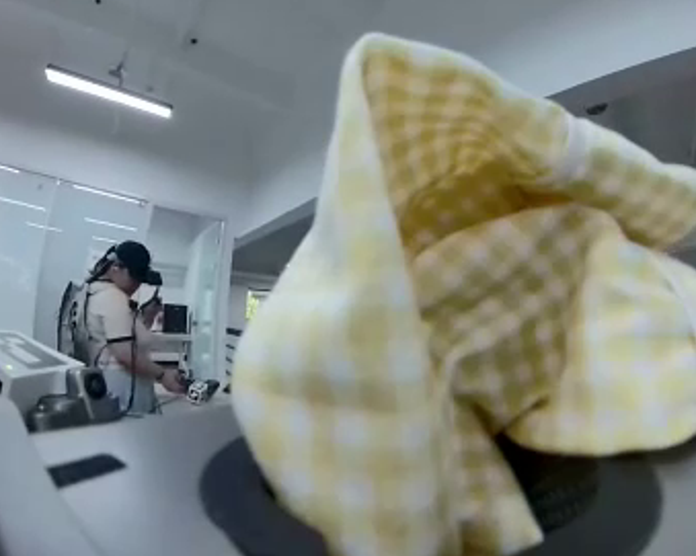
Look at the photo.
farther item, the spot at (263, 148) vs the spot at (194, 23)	The spot at (263, 148)
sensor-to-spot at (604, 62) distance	77 centimeters
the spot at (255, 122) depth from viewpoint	368 centimeters
